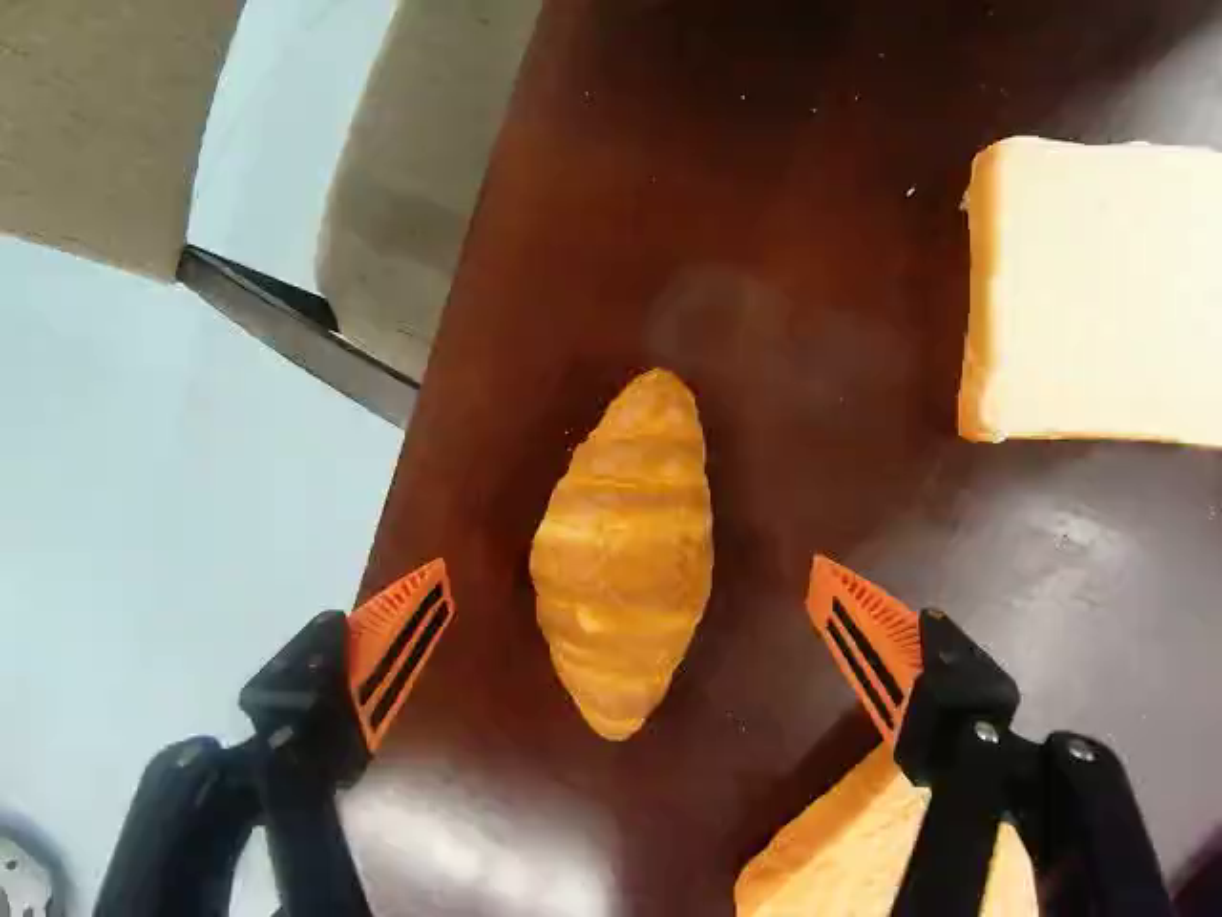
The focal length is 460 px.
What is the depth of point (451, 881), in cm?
21.5
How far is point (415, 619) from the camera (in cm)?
15.1
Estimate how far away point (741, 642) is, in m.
0.199
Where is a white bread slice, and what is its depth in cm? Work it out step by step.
Position in the image: (1096, 239)
Edge pixels: (1089, 437), (1096, 147)
Apparent size = sqrt((1096 - 1089)^2 + (437 - 147)^2) = 290 px
Real size: about 10.7 cm
Distance = focal length * real size / apparent size = 460 * 10.7 / 290 = 17.0 cm
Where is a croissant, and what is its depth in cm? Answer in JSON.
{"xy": [621, 553], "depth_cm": 15.1}
